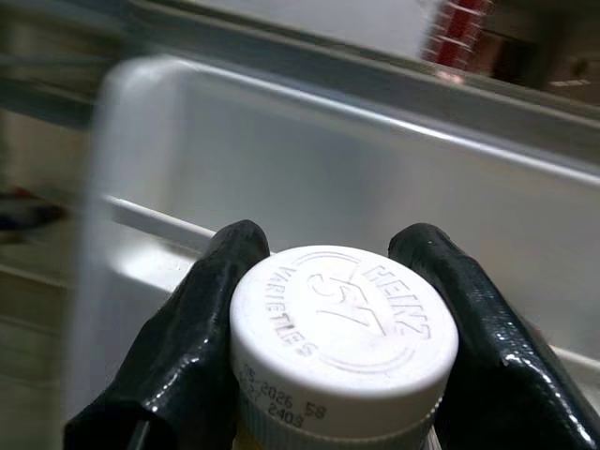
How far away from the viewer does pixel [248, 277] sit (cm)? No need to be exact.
7 cm
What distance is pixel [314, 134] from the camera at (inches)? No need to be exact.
11 in
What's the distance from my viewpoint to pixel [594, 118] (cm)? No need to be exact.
24 cm
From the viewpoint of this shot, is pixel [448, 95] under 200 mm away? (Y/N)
N
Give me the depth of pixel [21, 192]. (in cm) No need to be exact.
77 cm
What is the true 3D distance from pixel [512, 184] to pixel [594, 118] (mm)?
65 mm
